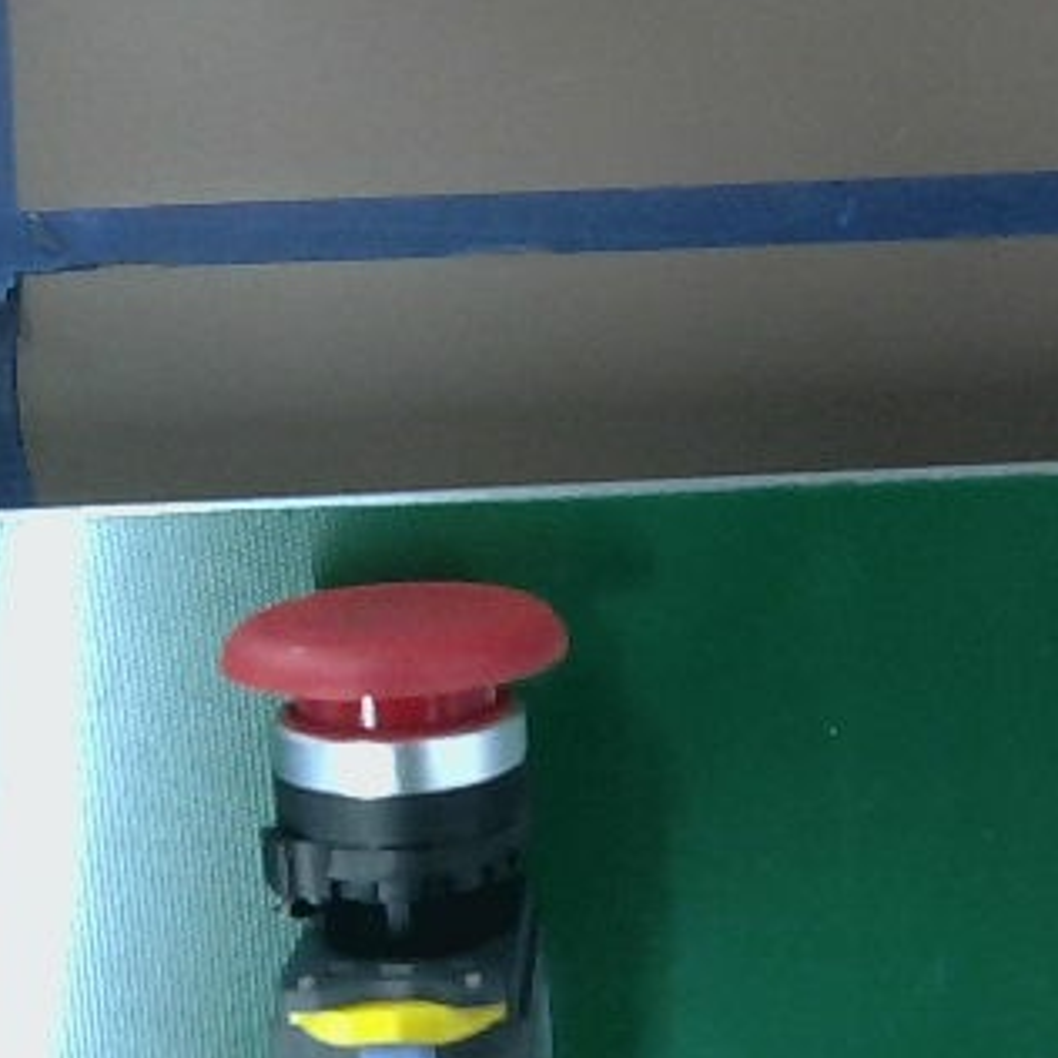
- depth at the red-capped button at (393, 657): 17.5 cm
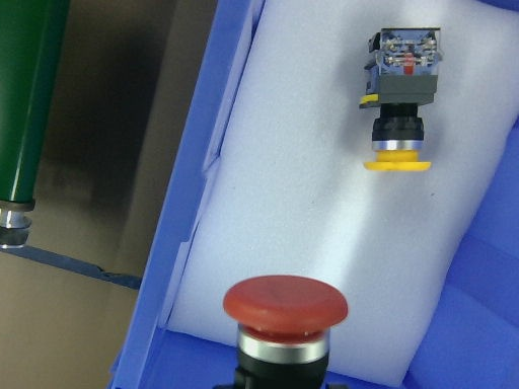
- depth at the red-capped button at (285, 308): 14.0 cm
